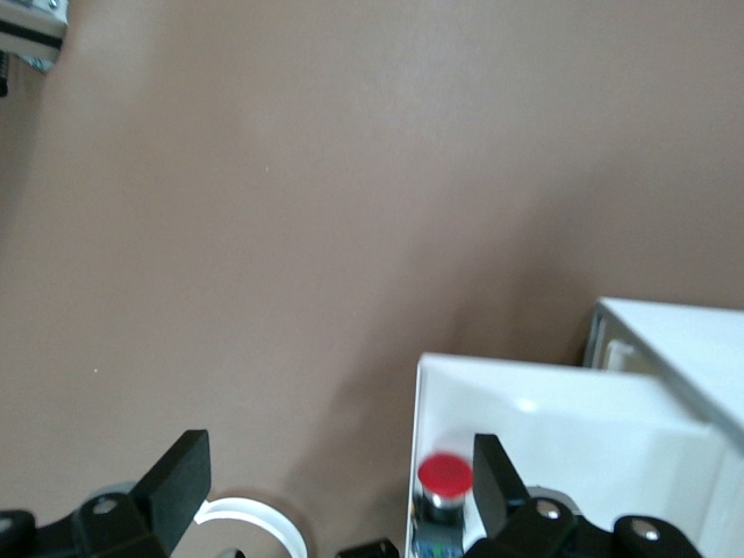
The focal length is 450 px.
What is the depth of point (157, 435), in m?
0.546
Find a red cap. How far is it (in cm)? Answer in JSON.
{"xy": [445, 476], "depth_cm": 28.7}
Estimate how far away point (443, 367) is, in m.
0.286
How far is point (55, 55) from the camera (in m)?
0.434
